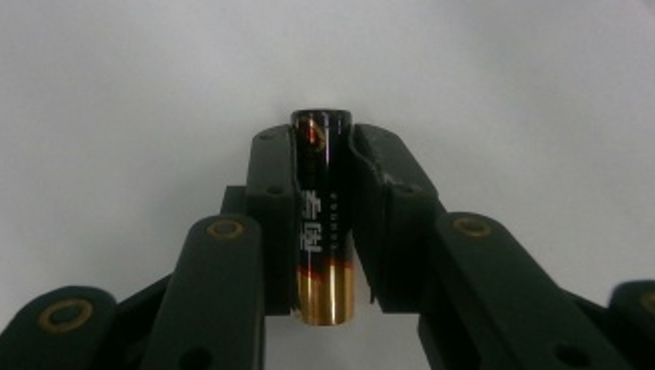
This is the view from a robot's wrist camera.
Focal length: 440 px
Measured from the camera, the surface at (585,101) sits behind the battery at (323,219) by 2 centimeters.
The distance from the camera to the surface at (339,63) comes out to 11 centimeters.
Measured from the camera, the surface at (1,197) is 11 centimeters away.
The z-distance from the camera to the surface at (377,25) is 11 centimeters.
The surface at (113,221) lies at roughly 11 centimeters from the camera.
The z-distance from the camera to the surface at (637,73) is 11 centimeters.
